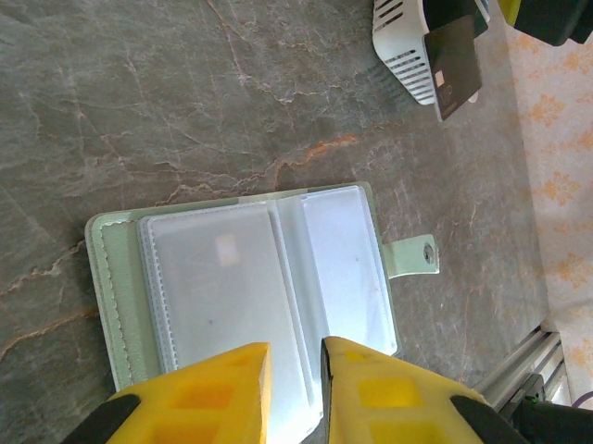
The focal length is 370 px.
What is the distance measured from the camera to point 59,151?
10.5cm

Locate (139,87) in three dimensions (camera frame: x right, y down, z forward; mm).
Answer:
(-53, -47, 126)

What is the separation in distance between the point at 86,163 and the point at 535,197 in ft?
2.425

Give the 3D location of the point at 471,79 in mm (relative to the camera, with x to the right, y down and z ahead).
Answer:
(132, -106, 266)

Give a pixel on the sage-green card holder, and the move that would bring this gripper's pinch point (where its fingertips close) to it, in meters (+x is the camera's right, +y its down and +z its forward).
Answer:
(107, 277), offset (-0.053, -0.019, 0.007)

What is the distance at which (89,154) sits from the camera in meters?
0.111

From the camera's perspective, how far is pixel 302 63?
0.195 meters

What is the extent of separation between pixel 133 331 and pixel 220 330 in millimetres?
29

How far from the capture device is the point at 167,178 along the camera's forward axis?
5.07 inches

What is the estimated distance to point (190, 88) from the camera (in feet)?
0.464

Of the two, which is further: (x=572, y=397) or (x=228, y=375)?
(x=572, y=397)

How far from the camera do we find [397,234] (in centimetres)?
24.7

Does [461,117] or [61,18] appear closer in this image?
[61,18]

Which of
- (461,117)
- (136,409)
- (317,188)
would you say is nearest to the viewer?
(136,409)

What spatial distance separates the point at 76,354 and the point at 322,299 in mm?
97

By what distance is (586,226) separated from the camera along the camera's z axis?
60.0 cm

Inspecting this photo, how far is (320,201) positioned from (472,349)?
9.41 inches

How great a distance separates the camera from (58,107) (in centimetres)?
10.7
